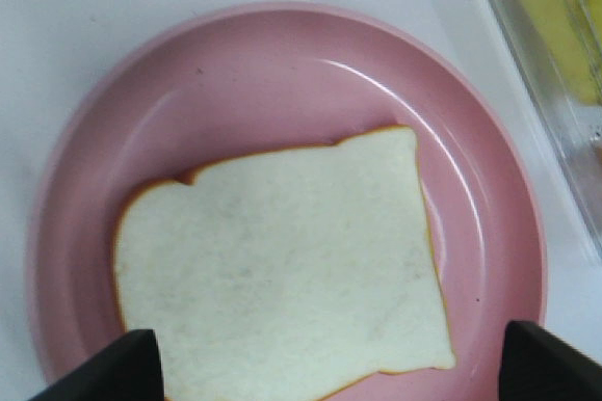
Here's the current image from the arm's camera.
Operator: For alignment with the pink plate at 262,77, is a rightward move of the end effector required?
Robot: No.
